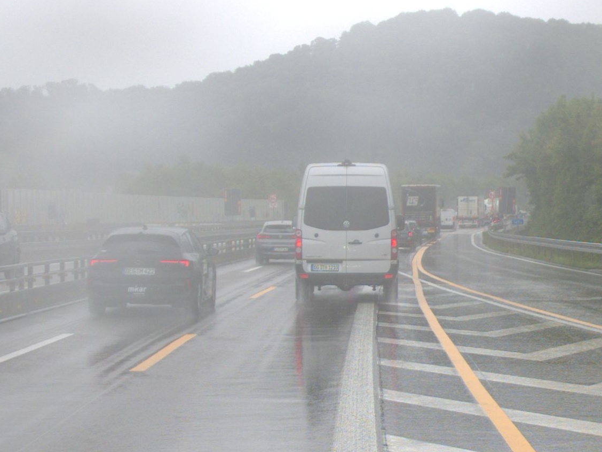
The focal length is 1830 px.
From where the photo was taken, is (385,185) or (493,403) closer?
(493,403)

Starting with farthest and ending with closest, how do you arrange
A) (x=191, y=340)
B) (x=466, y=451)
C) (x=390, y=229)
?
(x=390, y=229) → (x=191, y=340) → (x=466, y=451)

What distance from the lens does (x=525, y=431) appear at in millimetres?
13271

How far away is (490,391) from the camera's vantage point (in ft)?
54.3

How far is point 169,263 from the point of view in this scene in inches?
1112

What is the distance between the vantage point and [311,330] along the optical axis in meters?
33.7

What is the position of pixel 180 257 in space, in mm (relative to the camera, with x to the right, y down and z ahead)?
(-1853, 481, 28310)

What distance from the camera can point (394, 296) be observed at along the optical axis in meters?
33.7

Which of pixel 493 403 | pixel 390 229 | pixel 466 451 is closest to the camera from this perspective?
pixel 466 451

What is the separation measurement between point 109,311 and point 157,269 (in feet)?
3.35

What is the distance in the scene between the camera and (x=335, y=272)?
111 ft

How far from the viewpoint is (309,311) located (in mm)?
33825

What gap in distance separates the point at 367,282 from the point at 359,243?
734 millimetres

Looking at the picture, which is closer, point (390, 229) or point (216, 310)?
point (216, 310)

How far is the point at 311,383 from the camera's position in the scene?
33.8 metres

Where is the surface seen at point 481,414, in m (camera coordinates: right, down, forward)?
(1.47, 1.53, 14.89)

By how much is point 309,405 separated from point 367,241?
10.5 feet

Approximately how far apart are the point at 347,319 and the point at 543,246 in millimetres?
43076

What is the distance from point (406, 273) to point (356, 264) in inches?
36.9

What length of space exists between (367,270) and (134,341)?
22.1ft

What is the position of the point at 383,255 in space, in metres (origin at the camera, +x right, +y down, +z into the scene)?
(1.53, 0.54, 33.72)

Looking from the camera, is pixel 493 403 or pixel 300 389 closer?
pixel 493 403

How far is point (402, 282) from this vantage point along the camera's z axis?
33.9 metres
